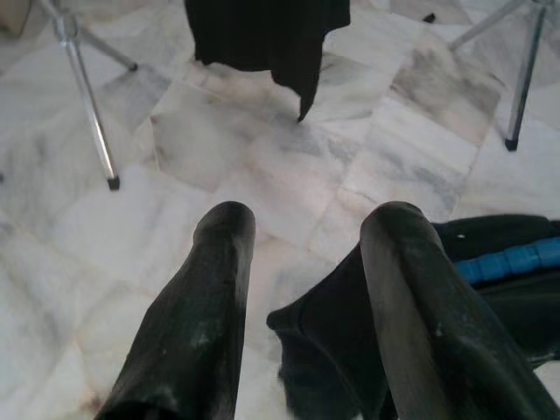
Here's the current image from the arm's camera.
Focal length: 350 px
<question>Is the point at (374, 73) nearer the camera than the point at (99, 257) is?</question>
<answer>no</answer>
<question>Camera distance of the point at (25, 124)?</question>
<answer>I'd say 38.3 in.</answer>
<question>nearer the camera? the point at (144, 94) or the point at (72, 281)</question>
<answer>the point at (72, 281)</answer>
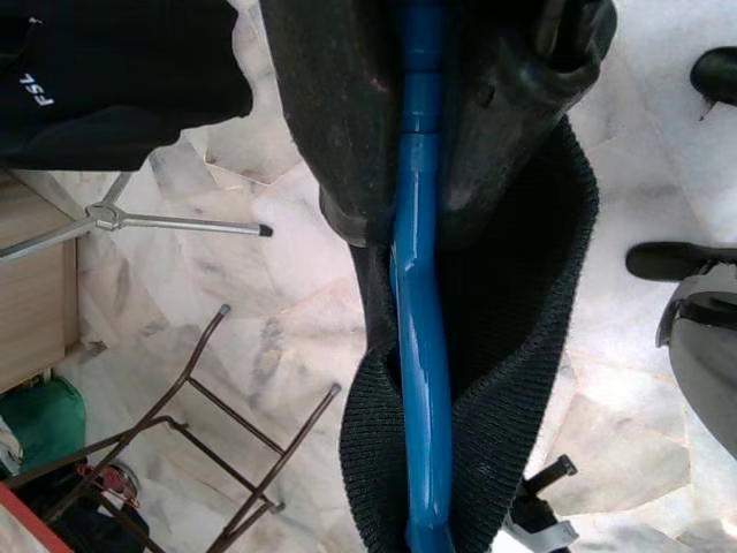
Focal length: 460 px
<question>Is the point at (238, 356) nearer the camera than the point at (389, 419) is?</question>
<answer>no</answer>
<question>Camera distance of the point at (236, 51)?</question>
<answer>I'd say 39.5 in.</answer>
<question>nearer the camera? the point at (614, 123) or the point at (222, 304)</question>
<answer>the point at (614, 123)</answer>
